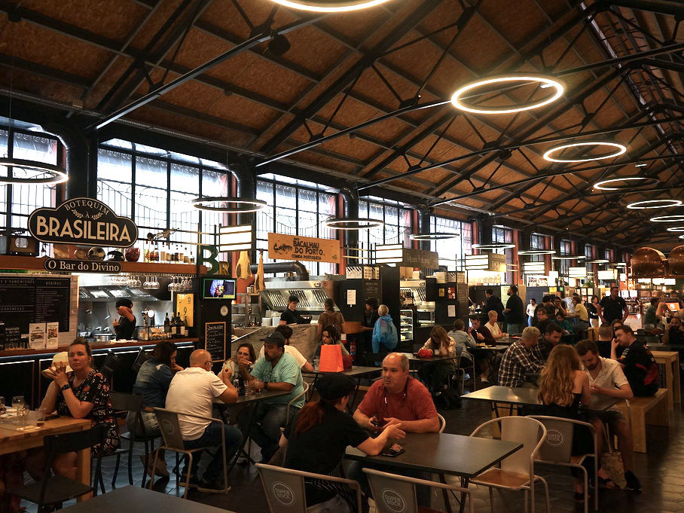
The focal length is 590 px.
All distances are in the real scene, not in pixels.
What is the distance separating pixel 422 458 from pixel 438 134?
14.0 meters

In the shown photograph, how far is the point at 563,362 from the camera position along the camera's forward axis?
4588 mm

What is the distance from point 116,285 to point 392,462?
8655 millimetres

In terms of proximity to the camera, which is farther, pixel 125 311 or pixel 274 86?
pixel 274 86

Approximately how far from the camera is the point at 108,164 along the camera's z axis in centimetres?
1235

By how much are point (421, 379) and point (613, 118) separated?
47.9 ft

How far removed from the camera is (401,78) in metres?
13.2

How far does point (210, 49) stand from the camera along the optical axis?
33.9 feet

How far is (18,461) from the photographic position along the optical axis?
4170 mm

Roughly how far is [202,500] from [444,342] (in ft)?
15.5

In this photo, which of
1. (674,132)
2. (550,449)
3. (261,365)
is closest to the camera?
(550,449)

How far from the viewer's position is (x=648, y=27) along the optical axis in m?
13.5

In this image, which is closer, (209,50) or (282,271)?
(209,50)

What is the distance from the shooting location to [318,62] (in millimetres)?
11911

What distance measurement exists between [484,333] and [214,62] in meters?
6.54

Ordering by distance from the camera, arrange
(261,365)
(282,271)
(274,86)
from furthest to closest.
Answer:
(282,271) → (274,86) → (261,365)

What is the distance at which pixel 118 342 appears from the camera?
307 inches

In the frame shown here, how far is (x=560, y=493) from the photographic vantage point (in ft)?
16.1

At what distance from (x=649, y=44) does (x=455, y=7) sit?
5.60 meters

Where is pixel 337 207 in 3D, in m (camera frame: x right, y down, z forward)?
(-0.13, -1.51, 18.20)

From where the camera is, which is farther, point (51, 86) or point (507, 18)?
point (507, 18)

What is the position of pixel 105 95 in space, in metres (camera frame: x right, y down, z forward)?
(-4.23, -2.88, 10.49)

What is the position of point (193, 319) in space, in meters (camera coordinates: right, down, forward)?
(-2.25, 0.95, 8.88)
